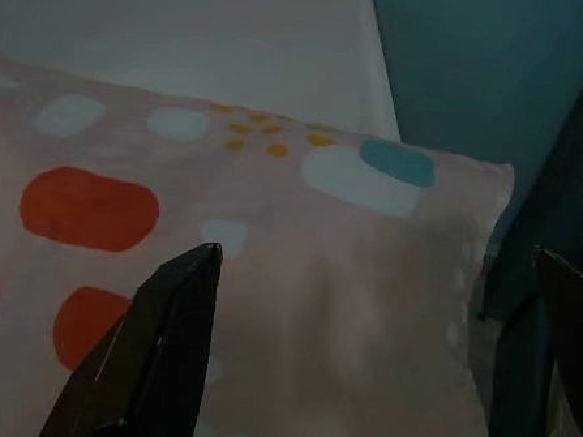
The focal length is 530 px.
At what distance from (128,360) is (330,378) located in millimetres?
191

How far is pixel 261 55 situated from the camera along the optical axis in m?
0.405

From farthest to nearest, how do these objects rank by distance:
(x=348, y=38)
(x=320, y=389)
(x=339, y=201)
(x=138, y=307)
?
(x=348, y=38), (x=339, y=201), (x=320, y=389), (x=138, y=307)

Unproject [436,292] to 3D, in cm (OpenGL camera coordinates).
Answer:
(7.9, -4.0, -28.4)

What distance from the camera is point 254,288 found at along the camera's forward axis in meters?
0.267

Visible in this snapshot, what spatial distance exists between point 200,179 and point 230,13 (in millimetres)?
159

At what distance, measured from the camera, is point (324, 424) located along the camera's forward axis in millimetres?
247

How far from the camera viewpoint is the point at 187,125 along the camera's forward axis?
336 mm

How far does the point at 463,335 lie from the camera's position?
11.50 inches

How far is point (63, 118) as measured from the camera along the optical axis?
333mm

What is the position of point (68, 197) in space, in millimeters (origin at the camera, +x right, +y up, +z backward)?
(-119, 12, -295)

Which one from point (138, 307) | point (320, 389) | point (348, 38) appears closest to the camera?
point (138, 307)

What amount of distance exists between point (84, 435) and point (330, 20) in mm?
368

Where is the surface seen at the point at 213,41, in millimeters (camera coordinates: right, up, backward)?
(-60, 136, -405)

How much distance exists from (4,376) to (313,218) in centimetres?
16.6

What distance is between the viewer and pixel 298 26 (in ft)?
1.284

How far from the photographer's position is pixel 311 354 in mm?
257

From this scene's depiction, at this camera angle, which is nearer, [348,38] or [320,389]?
[320,389]

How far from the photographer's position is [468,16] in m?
0.458

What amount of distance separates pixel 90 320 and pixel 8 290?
1.80 inches

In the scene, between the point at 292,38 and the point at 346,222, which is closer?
the point at 346,222

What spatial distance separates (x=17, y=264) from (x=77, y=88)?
0.137 metres

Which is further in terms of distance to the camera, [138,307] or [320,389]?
[320,389]
